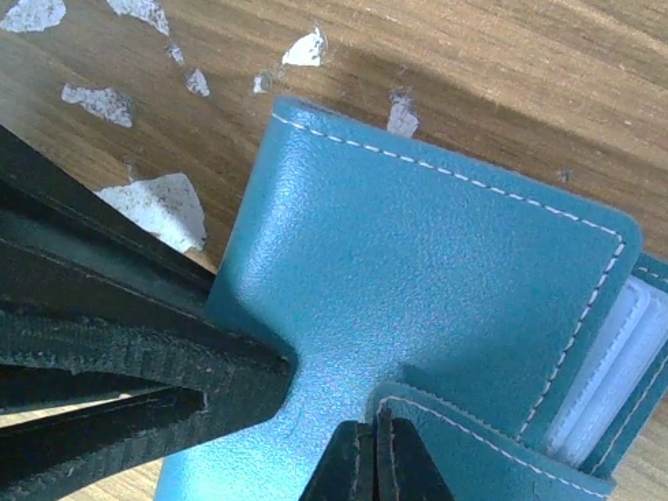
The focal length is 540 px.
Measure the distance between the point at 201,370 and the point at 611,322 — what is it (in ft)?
0.230

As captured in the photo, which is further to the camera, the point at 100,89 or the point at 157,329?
the point at 100,89

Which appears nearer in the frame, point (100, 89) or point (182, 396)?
point (182, 396)

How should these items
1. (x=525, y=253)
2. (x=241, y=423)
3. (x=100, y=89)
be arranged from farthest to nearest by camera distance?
(x=100, y=89)
(x=241, y=423)
(x=525, y=253)

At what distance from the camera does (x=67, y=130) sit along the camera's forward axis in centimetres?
12.9

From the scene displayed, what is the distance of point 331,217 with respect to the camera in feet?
0.296

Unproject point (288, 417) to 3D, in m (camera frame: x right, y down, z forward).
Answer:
(-0.009, 0.033, 0.105)

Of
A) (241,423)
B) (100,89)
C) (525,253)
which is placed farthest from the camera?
(100,89)

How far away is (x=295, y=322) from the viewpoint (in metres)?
0.099

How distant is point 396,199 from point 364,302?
0.019 meters

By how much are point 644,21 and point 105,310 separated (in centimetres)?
9.9

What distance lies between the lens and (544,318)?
0.279ft

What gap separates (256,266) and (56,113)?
70 millimetres

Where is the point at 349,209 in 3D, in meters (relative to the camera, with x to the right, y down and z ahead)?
(0.003, -0.007, 0.089)

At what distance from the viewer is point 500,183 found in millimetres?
82

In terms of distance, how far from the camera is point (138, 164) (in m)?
0.125

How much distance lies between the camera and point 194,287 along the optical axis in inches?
4.25

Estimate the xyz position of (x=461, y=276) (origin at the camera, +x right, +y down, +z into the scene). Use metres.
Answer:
(0.021, 0.004, 0.088)

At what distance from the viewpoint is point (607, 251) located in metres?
0.080

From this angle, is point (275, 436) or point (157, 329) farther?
point (275, 436)

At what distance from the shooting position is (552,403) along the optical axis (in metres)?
0.088

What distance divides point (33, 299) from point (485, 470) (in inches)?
3.04

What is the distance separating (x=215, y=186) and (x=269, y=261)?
32 millimetres
